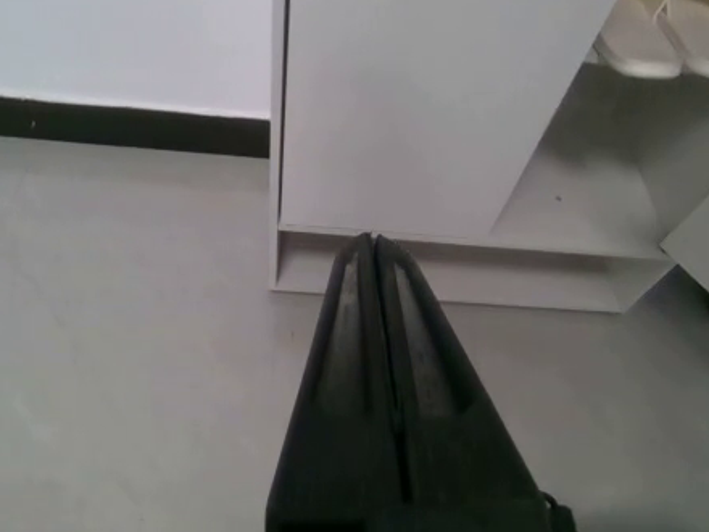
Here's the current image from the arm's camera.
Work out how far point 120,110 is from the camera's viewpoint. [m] 0.775 metres
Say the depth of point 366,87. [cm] 46.9 centimetres
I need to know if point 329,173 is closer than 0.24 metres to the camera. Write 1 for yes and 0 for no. 0
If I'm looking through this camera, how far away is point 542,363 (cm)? 72.6 centimetres
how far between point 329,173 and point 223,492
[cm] 36.2 centimetres
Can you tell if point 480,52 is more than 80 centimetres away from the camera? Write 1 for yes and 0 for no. 0
